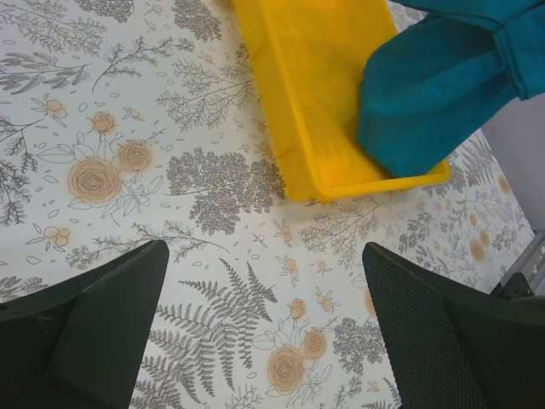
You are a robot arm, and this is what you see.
The estimated depth of pixel column 300, row 340 from the camera is 32.6 cm.
Pixel column 518, row 319 appears at a camera distance of 6.4 cm.
Measured point to point, pixel column 224, row 354 and pixel column 518, row 319 are 25.8 cm apart.
The z-distance from the camera to pixel column 224, row 354 is 28.5 cm.
Pixel column 409, row 223 has a depth from the camera of 46.8 cm.
The depth of pixel column 538, row 249 is 65.8 cm.
From the camera, pixel column 329, row 386 is more distant than pixel column 126, row 287 by 22.0 cm.
